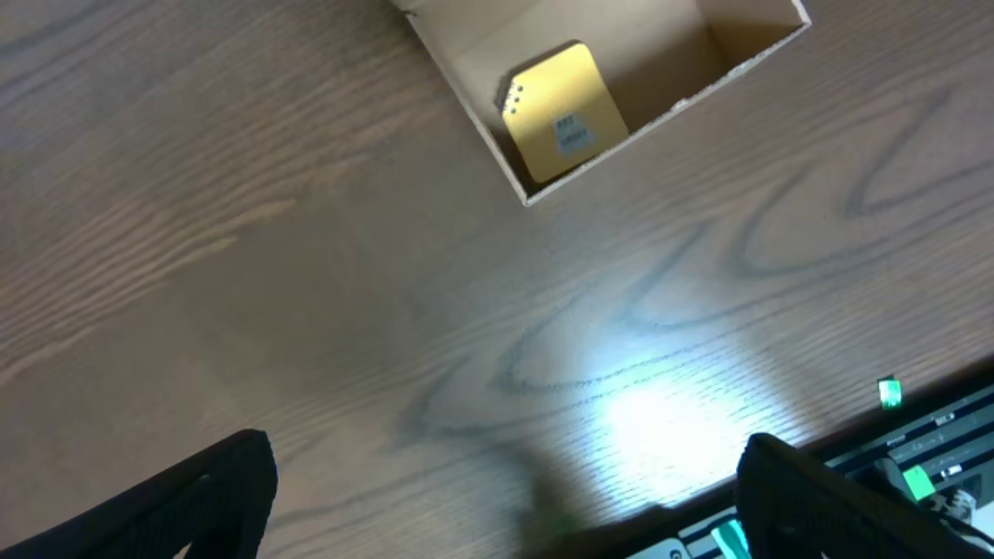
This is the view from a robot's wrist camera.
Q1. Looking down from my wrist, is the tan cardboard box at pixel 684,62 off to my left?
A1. No

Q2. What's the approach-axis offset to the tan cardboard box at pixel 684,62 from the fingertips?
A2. Approx. 34.5 cm

